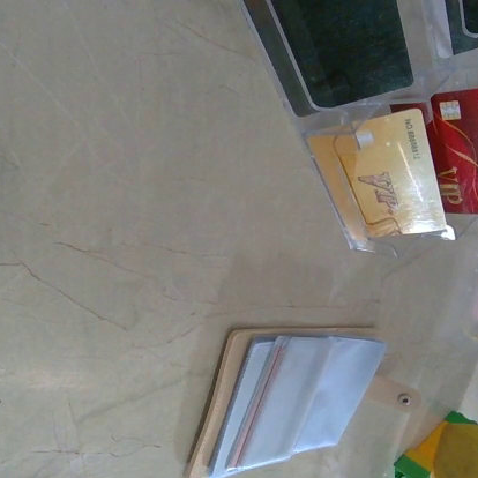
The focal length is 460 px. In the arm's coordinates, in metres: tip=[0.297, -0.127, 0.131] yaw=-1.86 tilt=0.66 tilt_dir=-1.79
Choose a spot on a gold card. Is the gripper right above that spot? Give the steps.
Gold card: at (394, 179)
Spot straight below the gripper: (25, 278)
Error right in the image ~ 0.181 m
Error up in the image ~ 0.022 m
Image right, in the arm's axes = (cos(yaw), sin(yaw)) = (cos(-1.86), sin(-1.86)) = (-0.285, -0.958)
Image up, in the arm's axes = (-sin(yaw), cos(yaw)) = (0.958, -0.285)
Move = error right * image right + error up * image up = 0.181 * (-0.285, -0.958) + 0.022 * (0.958, -0.285) = (-0.031, -0.180) m
Target = tip + move = (0.297, -0.127) + (-0.031, -0.180) = (0.266, -0.307) m
Length of the move = sqrt((-0.031)**2 + (-0.180)**2) = 0.183 m
Lined up (within 0.02 m)? 0.183 >= 0.02, so no
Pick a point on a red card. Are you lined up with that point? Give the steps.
Red card: at (475, 144)
Spot straight below the gripper: (25, 278)
Error right in the image ~ 0.205 m
Error up in the image ~ 0.040 m
Image right, in the arm's axes = (cos(yaw), sin(yaw)) = (cos(-1.86), sin(-1.86)) = (-0.285, -0.958)
Image up, in the arm's axes = (-sin(yaw), cos(yaw)) = (0.958, -0.285)
Move = error right * image right + error up * image up = 0.205 * (-0.285, -0.958) + 0.040 * (0.958, -0.285) = (-0.020, -0.208) m
Target = tip + move = (0.297, -0.127) + (-0.020, -0.208) = (0.277, -0.335) m
Length of the move = sqrt((-0.020)**2 + (-0.208)**2) = 0.209 m
Lined up (within 0.02 m)? 0.209 >= 0.02, so no
